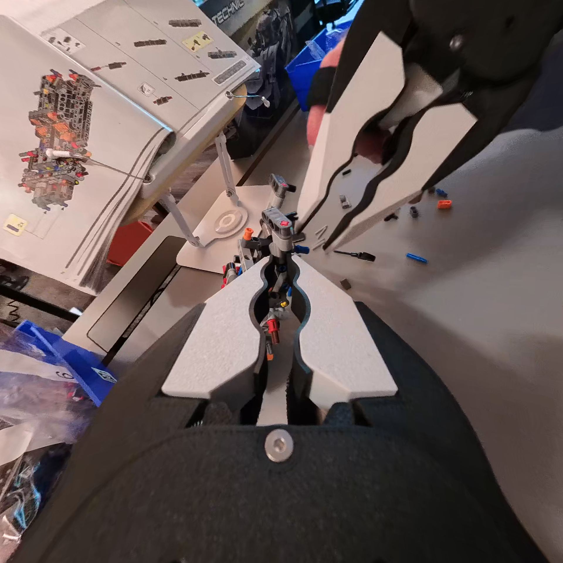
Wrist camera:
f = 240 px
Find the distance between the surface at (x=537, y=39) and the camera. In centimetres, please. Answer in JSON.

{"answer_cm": 10.8}

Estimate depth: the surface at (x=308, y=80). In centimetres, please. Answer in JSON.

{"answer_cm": 56.5}

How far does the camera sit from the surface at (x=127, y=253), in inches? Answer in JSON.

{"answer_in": 77.1}

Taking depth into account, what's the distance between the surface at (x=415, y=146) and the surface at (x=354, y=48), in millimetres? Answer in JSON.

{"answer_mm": 56}

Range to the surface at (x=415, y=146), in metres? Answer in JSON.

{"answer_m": 0.127}

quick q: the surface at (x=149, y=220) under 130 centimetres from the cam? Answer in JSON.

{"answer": false}

